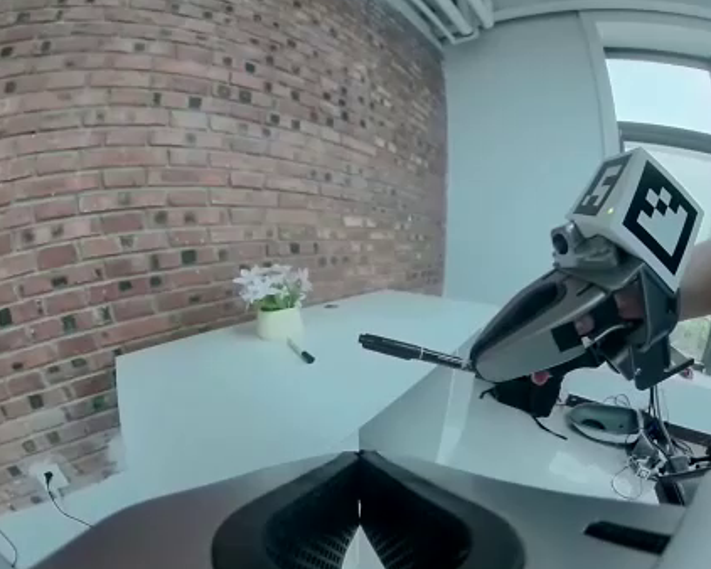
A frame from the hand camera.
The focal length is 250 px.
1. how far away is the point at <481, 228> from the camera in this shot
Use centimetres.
The camera is 178.1 cm from the point at <481, 228>.
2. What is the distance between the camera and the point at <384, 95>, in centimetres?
Depth: 125.9 cm.
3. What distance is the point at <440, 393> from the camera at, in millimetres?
865 mm or so.
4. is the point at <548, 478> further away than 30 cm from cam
Yes
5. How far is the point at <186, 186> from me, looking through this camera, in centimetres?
67.3 cm from the camera.
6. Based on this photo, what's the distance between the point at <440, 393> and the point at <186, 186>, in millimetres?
Just about 1096 mm.
